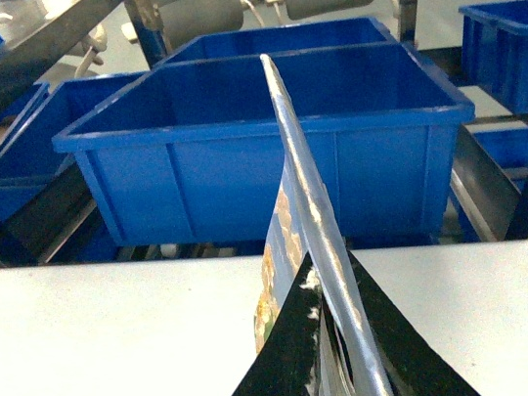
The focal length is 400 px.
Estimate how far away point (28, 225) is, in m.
0.560
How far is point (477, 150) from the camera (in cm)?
55.4
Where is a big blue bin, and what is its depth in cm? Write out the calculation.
Location: (361, 29)
Edge pixels: (178, 49), (386, 28)
Apparent size = √((386 - 178)² + (49 - 28)²) = 209 px
Physical size ≈ 46.6 cm
Distance = focal length × physical size / apparent size = 400 × 46.6 / 209 = 89.2 cm
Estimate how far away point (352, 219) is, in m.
0.480
